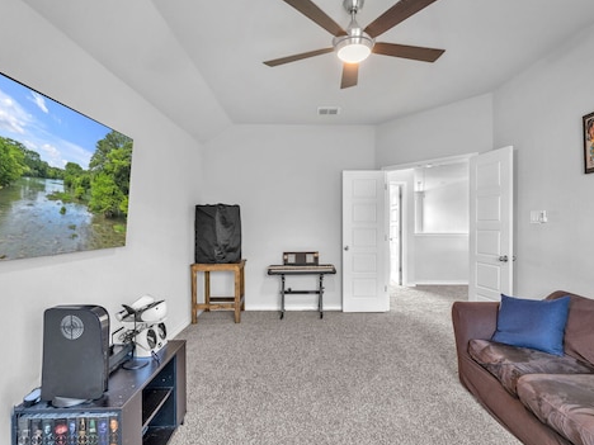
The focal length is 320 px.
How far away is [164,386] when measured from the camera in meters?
1.97

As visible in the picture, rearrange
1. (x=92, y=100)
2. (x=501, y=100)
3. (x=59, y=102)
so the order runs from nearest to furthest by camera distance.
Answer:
(x=59, y=102) → (x=92, y=100) → (x=501, y=100)

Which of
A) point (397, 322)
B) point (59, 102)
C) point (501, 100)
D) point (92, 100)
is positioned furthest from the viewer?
point (397, 322)

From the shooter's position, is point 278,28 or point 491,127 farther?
point 491,127

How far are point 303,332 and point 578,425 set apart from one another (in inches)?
104

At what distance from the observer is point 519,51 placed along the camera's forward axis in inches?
107

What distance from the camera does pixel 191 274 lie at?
4.17 metres

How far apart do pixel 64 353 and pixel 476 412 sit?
7.92ft

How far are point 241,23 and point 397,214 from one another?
198 inches

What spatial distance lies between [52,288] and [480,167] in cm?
388

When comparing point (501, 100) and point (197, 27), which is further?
point (501, 100)

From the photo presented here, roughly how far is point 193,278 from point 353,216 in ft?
7.59

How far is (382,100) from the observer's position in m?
3.81

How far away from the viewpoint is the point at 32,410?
4.45 feet

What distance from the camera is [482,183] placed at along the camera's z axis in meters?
3.40

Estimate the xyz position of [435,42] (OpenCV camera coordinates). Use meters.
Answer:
(1.14, -1.47, 2.58)

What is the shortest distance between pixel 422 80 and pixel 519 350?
8.65 ft

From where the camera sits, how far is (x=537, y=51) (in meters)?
2.72

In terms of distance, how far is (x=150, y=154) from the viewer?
123 inches

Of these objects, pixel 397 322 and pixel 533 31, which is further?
pixel 397 322

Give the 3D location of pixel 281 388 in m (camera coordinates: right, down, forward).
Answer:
(-0.12, 1.29, 2.43)

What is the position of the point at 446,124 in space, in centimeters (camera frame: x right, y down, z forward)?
(188, -122, 395)

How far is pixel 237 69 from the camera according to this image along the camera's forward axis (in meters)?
3.05
